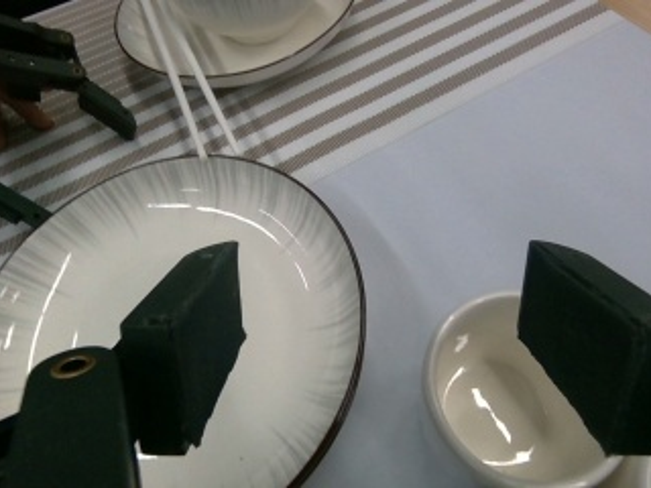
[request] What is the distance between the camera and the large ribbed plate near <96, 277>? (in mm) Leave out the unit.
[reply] 238
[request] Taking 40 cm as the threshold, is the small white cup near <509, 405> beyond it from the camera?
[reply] No
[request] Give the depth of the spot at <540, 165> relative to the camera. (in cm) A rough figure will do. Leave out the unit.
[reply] 25
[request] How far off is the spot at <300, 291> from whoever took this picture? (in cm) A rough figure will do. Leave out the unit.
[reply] 22
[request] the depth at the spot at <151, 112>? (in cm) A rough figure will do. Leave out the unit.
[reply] 32
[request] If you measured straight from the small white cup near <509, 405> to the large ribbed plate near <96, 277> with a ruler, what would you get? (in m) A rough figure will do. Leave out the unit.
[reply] 0.21
